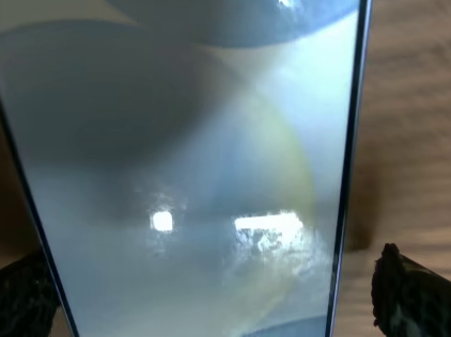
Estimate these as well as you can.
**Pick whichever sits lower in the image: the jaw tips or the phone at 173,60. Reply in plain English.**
The jaw tips are lower in the image.

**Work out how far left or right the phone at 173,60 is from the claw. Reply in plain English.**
To line the gripper up with the phone at 173,60, it needs to move 0.3 in left.

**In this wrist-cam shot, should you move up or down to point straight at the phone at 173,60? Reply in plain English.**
Per the wrist feed, pointing the jaws at the phone at 173,60 needs a move up.

